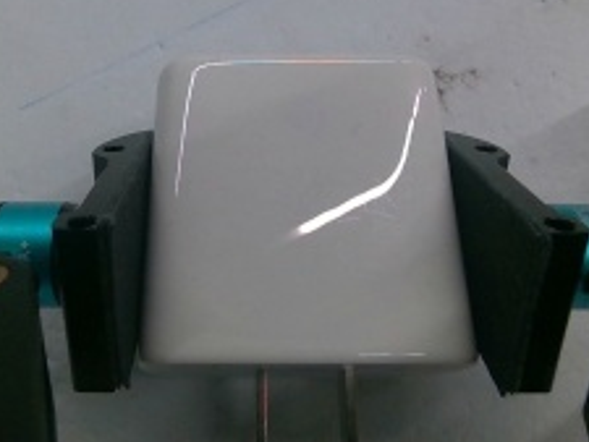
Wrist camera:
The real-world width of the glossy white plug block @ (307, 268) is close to 0.042 m.
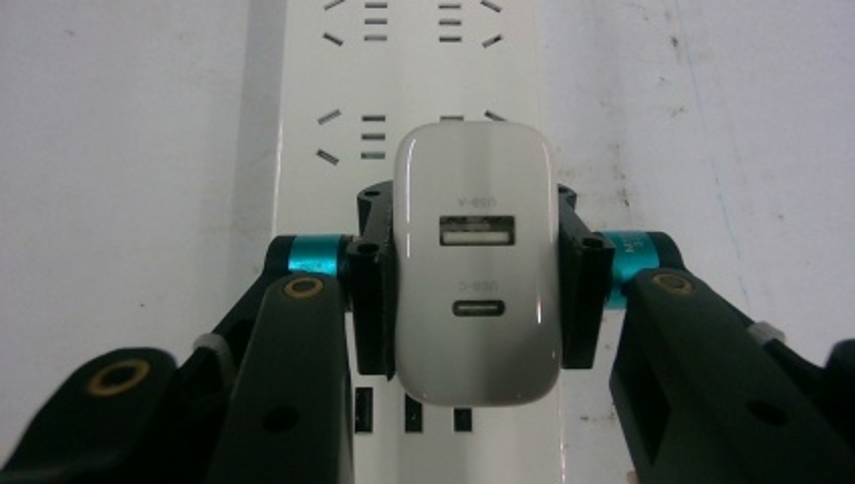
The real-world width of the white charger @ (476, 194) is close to 0.032 m.
